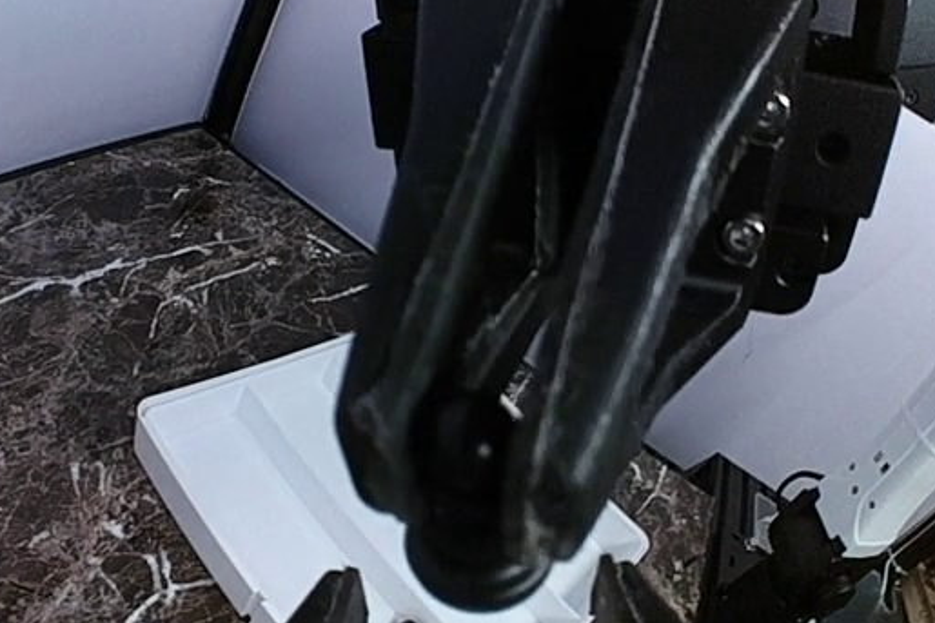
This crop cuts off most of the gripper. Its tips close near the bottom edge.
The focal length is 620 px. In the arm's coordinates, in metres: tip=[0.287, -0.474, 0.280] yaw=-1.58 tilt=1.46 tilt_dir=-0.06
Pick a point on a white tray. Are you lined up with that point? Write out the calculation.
White tray: pixel (240, 453)
Going straight down, the gripper lands: below the image
Error right in the image ≈ -0.046 m
Error up in the image ≈ 0.211 m
Image right, in the arm's axes = (cos(yaw), sin(yaw)) = (cos(-1.58), sin(-1.58)) = (-0.009, -1.000)
Image up, in the arm's axes = (-sin(yaw), cos(yaw)) = (1.000, -0.009)
Move = error right × image right + error up × image up = -0.046 × (-0.009, -1.000) + 0.211 × (1.000, -0.009) = (0.211, 0.044) m
Target = tip + move = (0.287, -0.474) + (0.211, 0.044) = (0.498, -0.430) m
Distance to move = √(0.211² + 0.044²) = 0.216 m
Lined up (within 0.02 m)? 0.216 ≥ 0.02, so no
